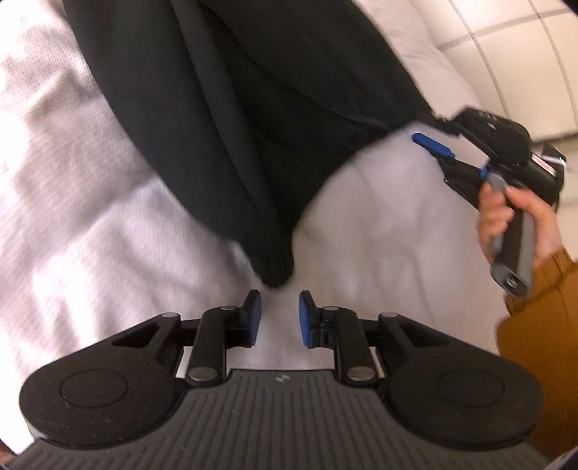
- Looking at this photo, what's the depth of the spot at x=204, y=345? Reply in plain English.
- Estimated at 7.5 centimeters.
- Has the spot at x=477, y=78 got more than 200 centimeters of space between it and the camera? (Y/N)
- N
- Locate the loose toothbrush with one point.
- I can't see the loose toothbrush here.
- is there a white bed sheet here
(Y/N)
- Y
